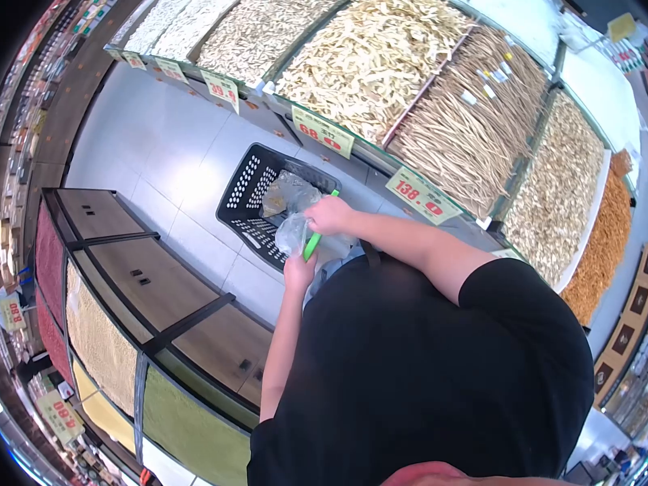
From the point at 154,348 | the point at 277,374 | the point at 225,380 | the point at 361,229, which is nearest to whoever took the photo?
the point at 277,374

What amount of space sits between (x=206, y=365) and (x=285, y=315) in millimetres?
612

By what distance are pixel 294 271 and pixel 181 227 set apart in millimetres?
1452

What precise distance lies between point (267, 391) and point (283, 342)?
109mm

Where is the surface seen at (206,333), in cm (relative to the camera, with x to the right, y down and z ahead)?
(-56.2, 41.8, 103.5)

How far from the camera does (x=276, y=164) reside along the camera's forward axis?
4.206ft

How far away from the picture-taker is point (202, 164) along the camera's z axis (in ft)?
5.182

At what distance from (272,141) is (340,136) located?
919 mm

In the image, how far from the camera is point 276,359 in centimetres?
44.3

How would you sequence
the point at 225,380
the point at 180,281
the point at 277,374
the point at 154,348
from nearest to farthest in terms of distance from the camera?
the point at 277,374
the point at 154,348
the point at 225,380
the point at 180,281

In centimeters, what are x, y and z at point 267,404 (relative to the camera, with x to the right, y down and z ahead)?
(-10.7, 28.5, 36.9)

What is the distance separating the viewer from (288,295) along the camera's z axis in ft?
1.833

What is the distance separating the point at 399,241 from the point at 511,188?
1.742ft

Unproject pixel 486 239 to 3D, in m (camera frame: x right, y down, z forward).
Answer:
(0.497, -0.015, 0.650)

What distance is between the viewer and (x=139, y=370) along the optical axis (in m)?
0.670

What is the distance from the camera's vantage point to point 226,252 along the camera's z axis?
155.8 cm

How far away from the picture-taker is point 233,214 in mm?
1109

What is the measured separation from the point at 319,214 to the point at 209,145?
53.20 inches

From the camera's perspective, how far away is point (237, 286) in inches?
61.72

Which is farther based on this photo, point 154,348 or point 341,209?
point 154,348

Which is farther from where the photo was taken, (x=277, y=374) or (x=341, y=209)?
(x=341, y=209)

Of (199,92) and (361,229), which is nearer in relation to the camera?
(361,229)

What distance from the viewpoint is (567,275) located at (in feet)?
1.844
